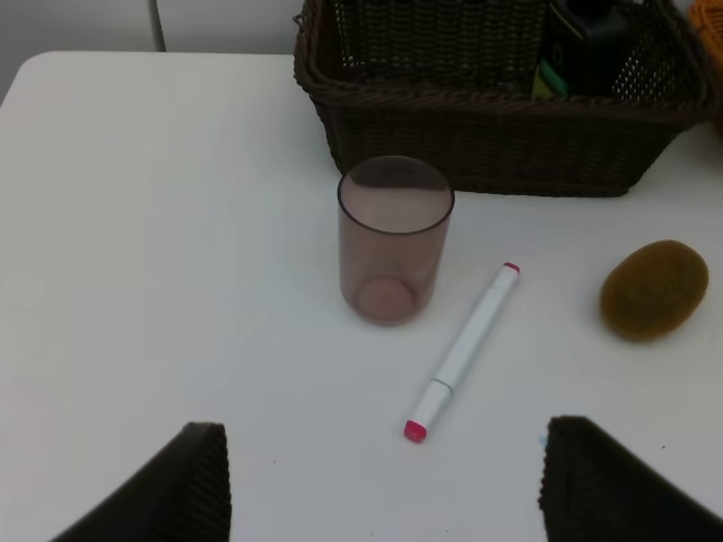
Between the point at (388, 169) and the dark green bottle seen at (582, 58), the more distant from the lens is the dark green bottle seen at (582, 58).
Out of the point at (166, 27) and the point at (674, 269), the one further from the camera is the point at (166, 27).
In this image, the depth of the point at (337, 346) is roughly 18.4 inches.
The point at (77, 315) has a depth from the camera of 18.6 inches.
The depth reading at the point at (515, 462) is 16.5 inches.
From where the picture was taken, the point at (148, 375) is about 17.5 inches away.
